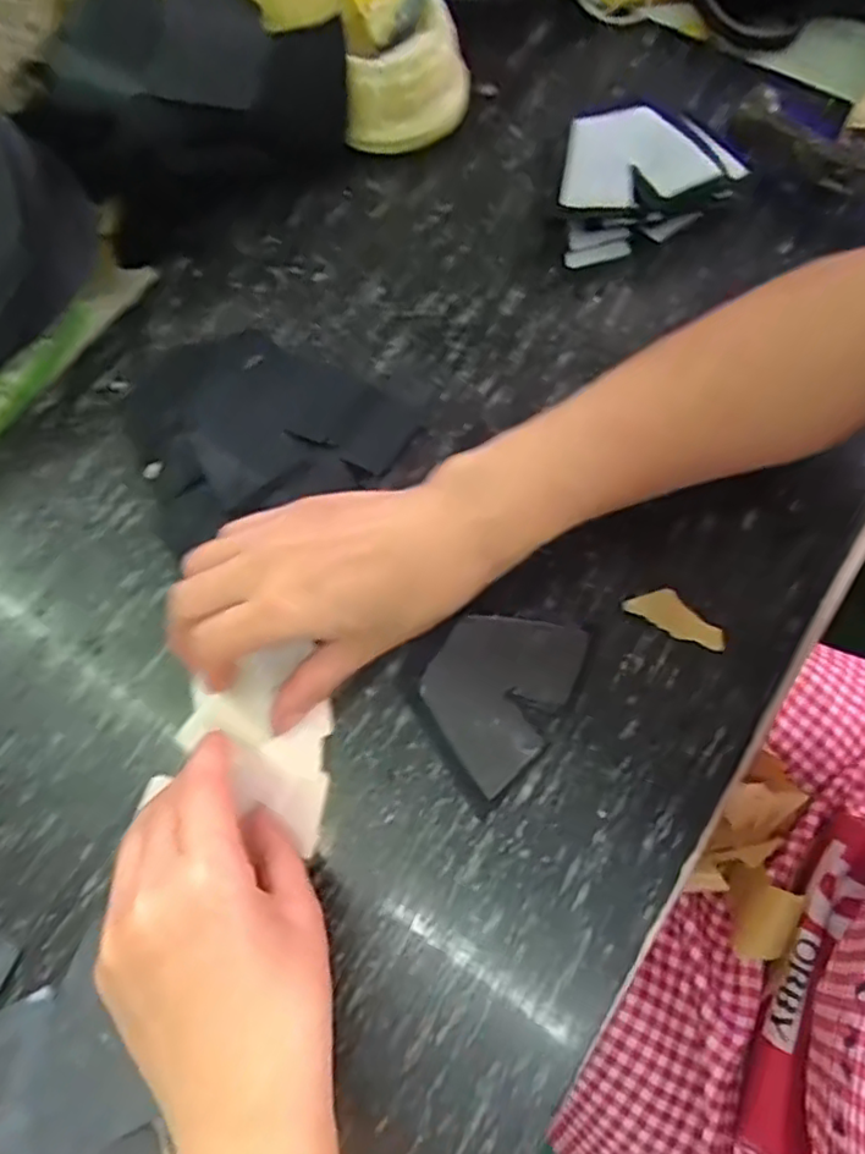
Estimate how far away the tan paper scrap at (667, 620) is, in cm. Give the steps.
Edges: (629, 598), (724, 650)
Physical size ~ 5.0 cm
Size in the image = sqrt((724 - 629)**2 + (650 - 598)**2) = 108 px
Focal length ~ 740 px
Depth = focal length * physical size / size in the image = 740 * 5.0 / 108 = 34.3 cm
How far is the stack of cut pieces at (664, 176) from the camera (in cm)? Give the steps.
Edges: (562, 174), (749, 174)
Physical size ~ 10.3 cm
Size in the image = 749 - 562 = 187 px
Depth = focal length * physical size / size in the image = 740 * 10.3 / 187 = 40.8 cm
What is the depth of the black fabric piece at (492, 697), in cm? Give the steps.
Edges: (576, 626), (485, 801)
Physical size ~ 9.0 cm
Size in the image = sqrt((576 - 485)**2 + (801 - 626)**2) = 197 px
Depth = focal length * physical size / size in the image = 740 * 9.0 / 197 = 33.8 cm
